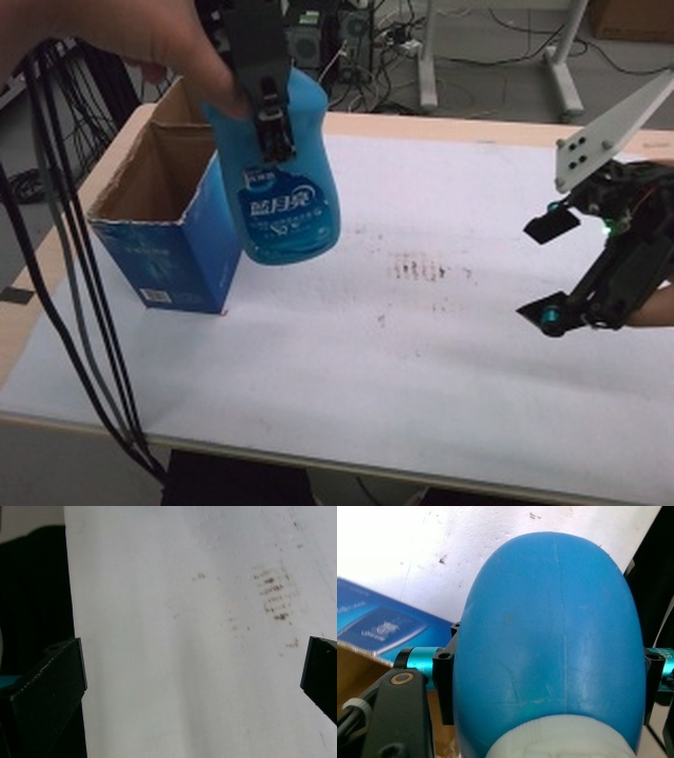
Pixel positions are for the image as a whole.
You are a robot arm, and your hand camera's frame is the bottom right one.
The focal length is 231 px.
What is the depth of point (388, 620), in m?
0.279
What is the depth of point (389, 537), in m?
0.322
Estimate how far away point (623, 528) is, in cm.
33.4
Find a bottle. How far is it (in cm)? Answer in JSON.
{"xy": [547, 638], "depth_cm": 6.5}
